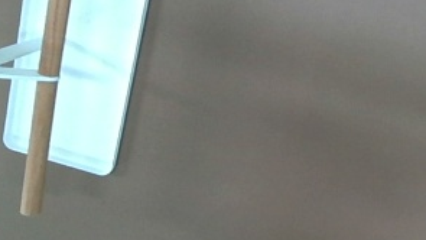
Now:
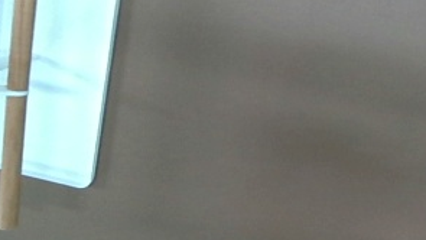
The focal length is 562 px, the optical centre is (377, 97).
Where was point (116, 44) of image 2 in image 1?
[145, 31]
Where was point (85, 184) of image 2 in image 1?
[107, 171]
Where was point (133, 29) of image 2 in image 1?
[163, 18]
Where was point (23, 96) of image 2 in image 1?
[54, 81]
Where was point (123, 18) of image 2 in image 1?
[154, 5]
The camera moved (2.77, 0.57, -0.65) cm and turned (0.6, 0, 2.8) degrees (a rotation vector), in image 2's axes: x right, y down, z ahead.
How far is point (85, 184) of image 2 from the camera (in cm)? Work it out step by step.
In image 1: (107, 171)
Lens distortion: small
With the camera's turn undone = (107, 171) rotated by (-0.6, 0, -2.8) degrees = (111, 190)
Shift in x = 111 - 85 = 26 px
Pixels from centre = 111 - 377 = -266 px
Depth = (focal length * move right - pixels from centre * move ahead) / shift = (562 * 2.77 - (-266) * (-0.65)) / 26 = (1556.74 - 172.9) / 26 = 1383.84 / 26 = 53.2 cm
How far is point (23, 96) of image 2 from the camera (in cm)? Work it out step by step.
In image 1: (54, 81)
Lens distortion: small
With the camera's turn undone = (54, 81) rotated by (-0.6, 0, -2.8) degrees = (54, 103)
Shift in x = 54 - 23 = 31 px
Pixels from centre = 54 - 377 = -323 px
Depth = (focal length * move right - pixels from centre * move ahead) / shift = (562 * 2.77 - (-323) * (-0.65)) / 31 = (1556.74 - 209.95) / 31 = 1346.79 / 31 = 43.4 cm
